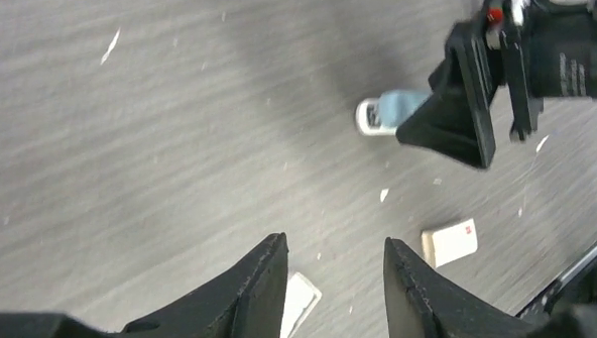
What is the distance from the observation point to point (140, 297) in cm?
30.1

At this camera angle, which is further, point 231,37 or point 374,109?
point 374,109

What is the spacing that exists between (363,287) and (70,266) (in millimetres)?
222

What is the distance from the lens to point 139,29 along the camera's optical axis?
1.037 feet

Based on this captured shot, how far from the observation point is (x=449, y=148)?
1.003 feet

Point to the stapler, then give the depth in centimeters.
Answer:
(386,111), 36.5 centimeters

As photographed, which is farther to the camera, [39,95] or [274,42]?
[274,42]

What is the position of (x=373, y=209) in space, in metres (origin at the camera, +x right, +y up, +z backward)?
(0.067, -0.036, -0.382)

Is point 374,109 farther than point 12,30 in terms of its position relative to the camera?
Yes

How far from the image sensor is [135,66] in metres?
0.313

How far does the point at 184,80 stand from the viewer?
1.068ft

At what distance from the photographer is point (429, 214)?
0.407 meters

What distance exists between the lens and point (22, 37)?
288mm

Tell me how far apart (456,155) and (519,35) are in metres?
0.096

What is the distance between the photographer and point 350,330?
0.363 metres

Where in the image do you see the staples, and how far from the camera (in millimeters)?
(301, 299), 343 millimeters

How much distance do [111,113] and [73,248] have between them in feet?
0.299

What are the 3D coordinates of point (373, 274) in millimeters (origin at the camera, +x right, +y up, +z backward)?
(67, -94, -377)

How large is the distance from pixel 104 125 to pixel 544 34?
0.920 ft
